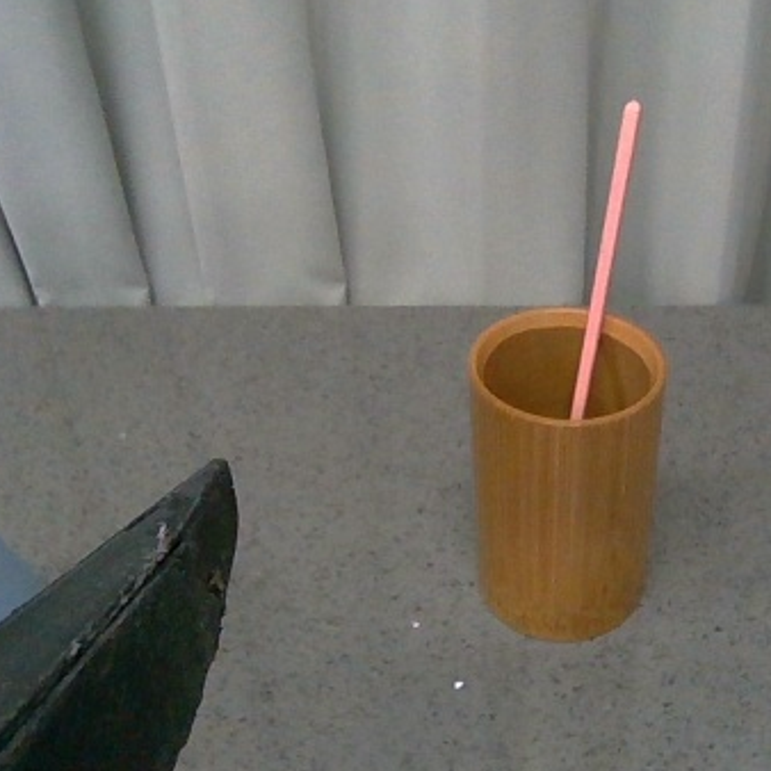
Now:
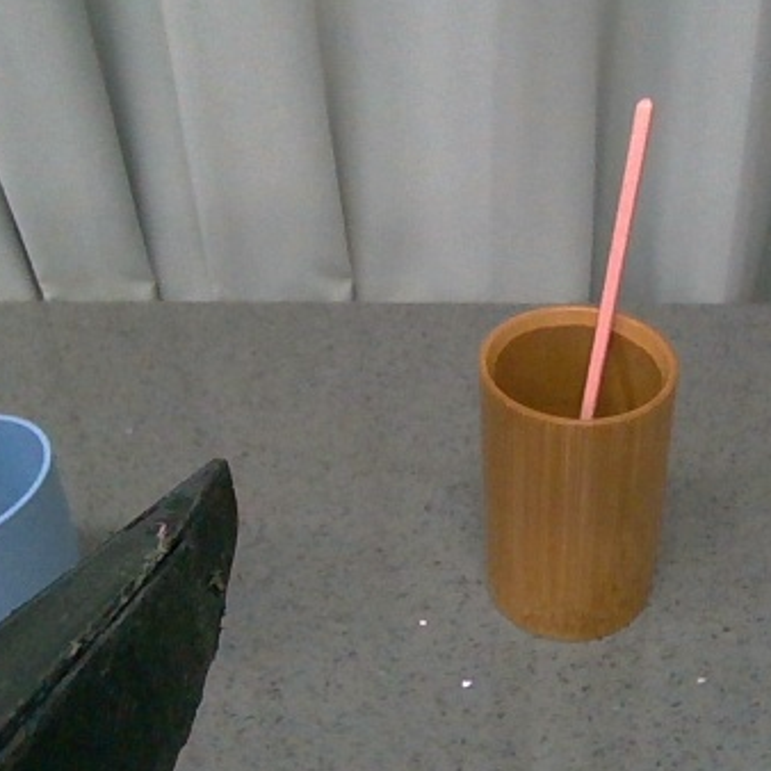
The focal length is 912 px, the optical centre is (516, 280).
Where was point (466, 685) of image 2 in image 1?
[458, 686]
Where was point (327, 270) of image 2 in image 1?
[321, 274]
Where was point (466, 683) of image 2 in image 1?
[458, 684]
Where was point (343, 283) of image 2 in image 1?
[336, 287]
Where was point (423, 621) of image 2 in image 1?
[415, 623]
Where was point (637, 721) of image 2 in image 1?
[629, 721]
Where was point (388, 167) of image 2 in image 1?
[381, 171]
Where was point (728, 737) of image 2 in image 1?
[719, 736]
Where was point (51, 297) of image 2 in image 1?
[45, 303]
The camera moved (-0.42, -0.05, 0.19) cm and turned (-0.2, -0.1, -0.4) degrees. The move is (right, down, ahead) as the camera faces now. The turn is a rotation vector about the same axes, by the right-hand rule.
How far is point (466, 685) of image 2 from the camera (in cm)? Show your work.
Same point in image 1: (458, 686)
Lens distortion: small
With the camera's turn undone = (458, 686) rotated by (0.2, 0.1, 0.4) degrees = (457, 682)
Parallax in x = 457 − 466 = -9 px, too small to triangulate
Depth by eye ≈ 39.1 cm
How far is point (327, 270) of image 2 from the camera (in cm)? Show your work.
Same point in image 1: (321, 274)
Lens distortion: small
With the camera's turn undone = (321, 274) rotated by (0.2, 0.1, 0.4) degrees = (323, 269)
Parallax in x = 323 − 327 = -4 px, too small to triangulate
Depth by eye ≈ 64.7 cm
